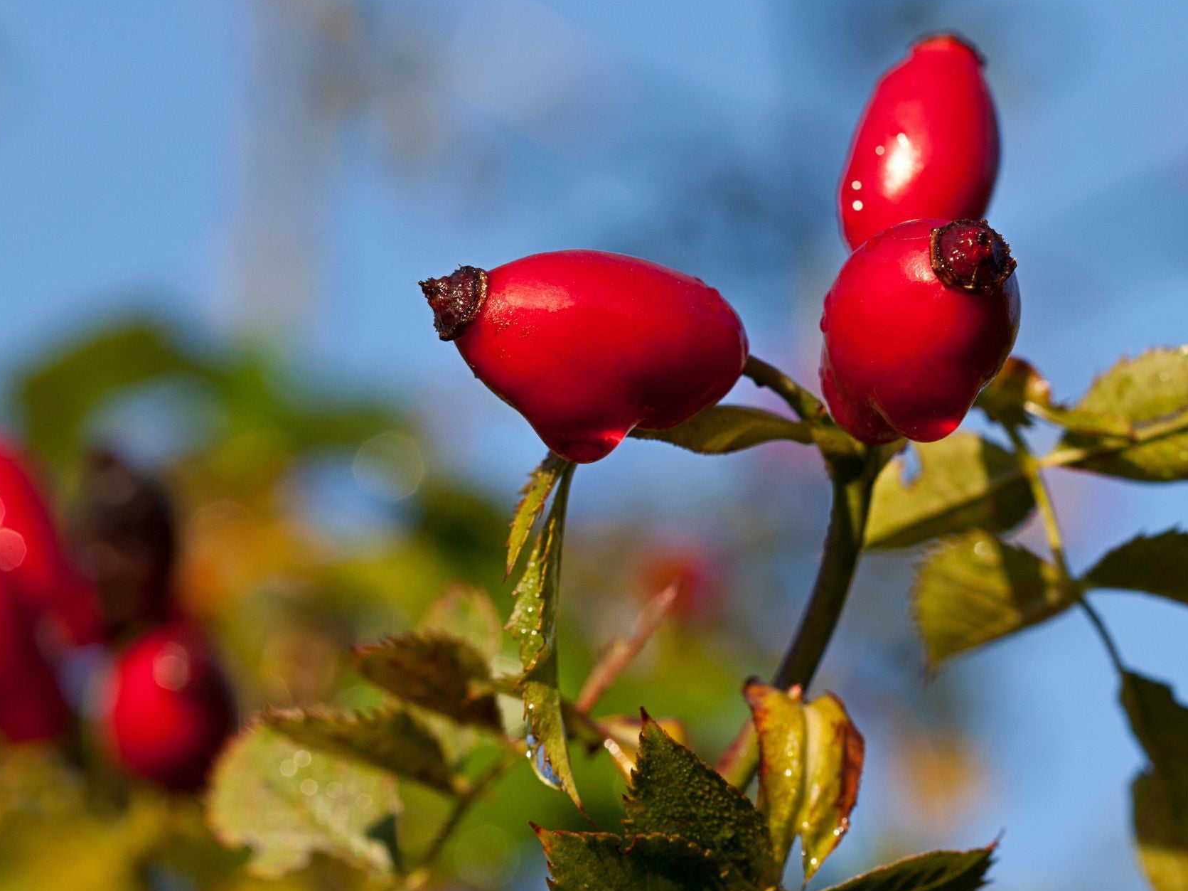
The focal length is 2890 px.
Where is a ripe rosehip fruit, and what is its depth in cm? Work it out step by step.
Pixel: (592, 343)
Opposite edges: (435, 316), (743, 368)
Size in pixels = sqrt((743 - 435)**2 + (368 - 316)**2) = 312 px
Real size ~ 2.1 cm
Distance from the camera = focal length * real size / size in pixels = 2890 * 2.1 / 312 = 19.5 cm
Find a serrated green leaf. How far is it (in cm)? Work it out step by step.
Pixel: (541, 647)
Opposite edges: (547, 784), (563, 461)
Size in pixels = sqrt((563 - 547)**2 + (784 - 461)**2) = 323 px
Real size ~ 2.1 cm
Distance from the camera = focal length * real size / size in pixels = 2890 * 2.1 / 323 = 18.8 cm
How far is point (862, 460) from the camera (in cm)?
20.4
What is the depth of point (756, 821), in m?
0.19
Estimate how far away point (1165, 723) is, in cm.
22.8
